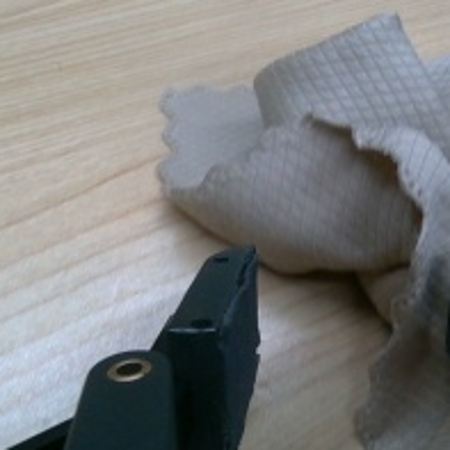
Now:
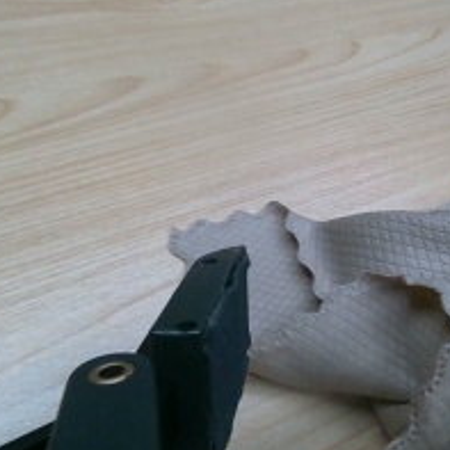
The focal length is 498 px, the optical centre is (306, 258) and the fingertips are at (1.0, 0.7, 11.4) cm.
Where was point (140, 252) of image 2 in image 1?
[127, 128]
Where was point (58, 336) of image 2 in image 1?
[39, 207]
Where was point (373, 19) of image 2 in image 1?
out of view
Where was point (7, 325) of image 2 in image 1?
out of view
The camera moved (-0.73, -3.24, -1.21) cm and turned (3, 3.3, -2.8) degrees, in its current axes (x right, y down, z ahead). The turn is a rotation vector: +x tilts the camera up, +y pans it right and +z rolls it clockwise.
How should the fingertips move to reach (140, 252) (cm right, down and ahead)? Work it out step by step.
In image 1: (127, 128)
Lens distortion: small
With the camera's turn undone = (127, 128) rotated by (-3, -3.3, 2.8) degrees = (103, 144)
Shift in y = 144 - 252 = -108 px
Pixels from centre = 144 - 258 = -114 px
Depth = (focal length * move down - pixels from centre * move ahead) / shift = (498 * (-3.24) - (-114) * (-1.21)) / (-108) = (-1613.52 - 137.94) / (-108) = -1751.46 / (-108) = 16.2 cm
Right of the camera = (x - centre x) * depth / focal length = (140 - 306) * 16.2 / 498 = -5.4 cm
Down from the camera = (y - centre y) * depth / focal length = (252 - 258) * 16.2 / 498 = -0.2 cm
From the fingertips = (right, down, depth) - fingertips = (-5.4, -0.2, 16.2) - (1.0, 0.7, 11.4) = (-6.4, -0.9, 4.8) cm
Is that point where the fingertips would close? no
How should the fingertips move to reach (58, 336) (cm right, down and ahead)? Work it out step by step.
In image 1: (39, 207)
Lens distortion: small
With the camera's turn undone = (39, 207) rotated by (-3, -3.3, 2.8) degrees = (5, 218)
Shift in y = 218 - 336 = -118 px
Pixels from centre = 218 - 258 = -40 px
Depth = (focal length * move down - pixels from centre * move ahead) / shift = (498 * (-3.24) - (-40) * (-1.21)) / (-118) = (-1613.52 - 48.4) / (-118) = -1661.92 / (-118) = 14.1 cm
Right of the camera = (x - centre x) * depth / focal length = (58 - 306) * 14.1 / 498 = -7.0 cm
Down from the camera = (y - centre y) * depth / focal length = (336 - 258) * 14.1 / 498 = 2.2 cm
From the fingertips = (right, down, depth) - fingertips = (-7.0, 2.2, 14.1) - (1.0, 0.7, 11.4) = (-8.0, 1.5, 2.7) cm
Is that point where the fingertips would close? no
